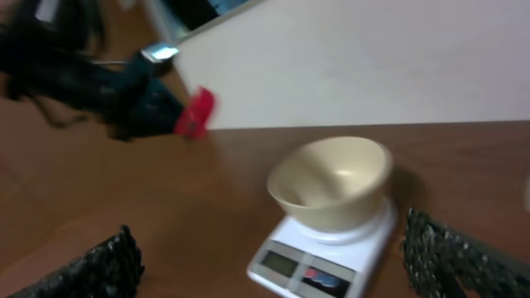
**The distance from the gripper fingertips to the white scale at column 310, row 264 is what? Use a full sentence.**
The Euclidean distance from the gripper fingertips to the white scale at column 310, row 264 is 28.2 cm.

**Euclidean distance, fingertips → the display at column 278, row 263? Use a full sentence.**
Measured from the fingertips, the display at column 278, row 263 is 30.1 cm away.

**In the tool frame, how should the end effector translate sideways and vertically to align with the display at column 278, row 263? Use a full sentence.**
To line the gripper up with the display at column 278, row 263 in its own frame, it should move 2.1 cm to the right and 22.6 cm down.

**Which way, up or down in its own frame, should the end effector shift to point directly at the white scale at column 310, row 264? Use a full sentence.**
In the gripper frame, the vertical direction toward the white scale at column 310, row 264 is down.

